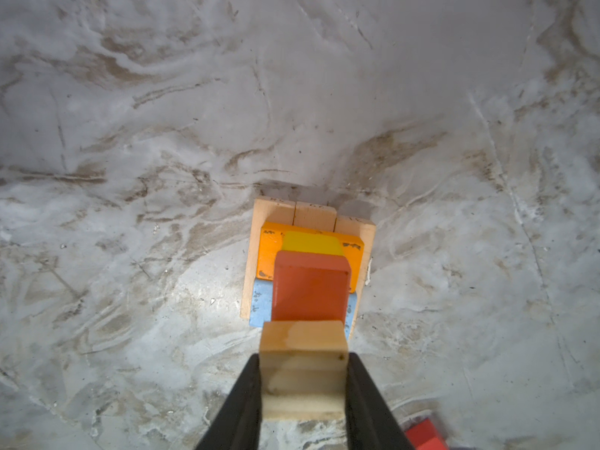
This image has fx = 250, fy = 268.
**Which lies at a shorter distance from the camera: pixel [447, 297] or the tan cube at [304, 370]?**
the tan cube at [304, 370]

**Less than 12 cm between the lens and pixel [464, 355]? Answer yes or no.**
no

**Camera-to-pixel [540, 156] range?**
15.4 cm

